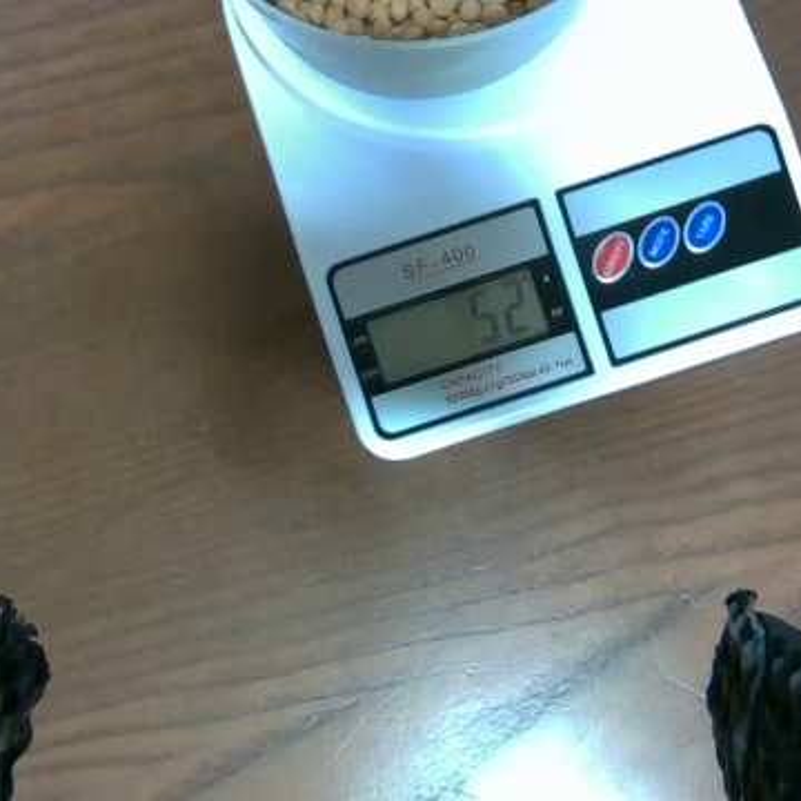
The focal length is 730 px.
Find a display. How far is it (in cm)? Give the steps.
Position in the image: (479, 319)
Edge pixels: (377, 353), (540, 299)
Size in pixels = √((540 − 377)² + (353 − 299)²) = 172 px
Real size ≈ 5.1 cm
Depth = focal length × real size / size in pixels = 730 × 5.1 / 172 = 21.6 cm
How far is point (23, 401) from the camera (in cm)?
24.3
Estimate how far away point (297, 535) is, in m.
0.232
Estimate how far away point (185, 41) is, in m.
0.253
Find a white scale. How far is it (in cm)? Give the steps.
Position in the image: (559, 225)
Edge pixels: (295, 236), (772, 84)
Size in pixels = √((772 − 295)² + (236 − 84)²) = 501 px
Real size ≈ 15.0 cm
Depth = focal length × real size / size in pixels = 730 × 15.0 / 501 = 21.9 cm
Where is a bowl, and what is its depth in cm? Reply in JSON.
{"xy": [430, 67], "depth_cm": 18.4}
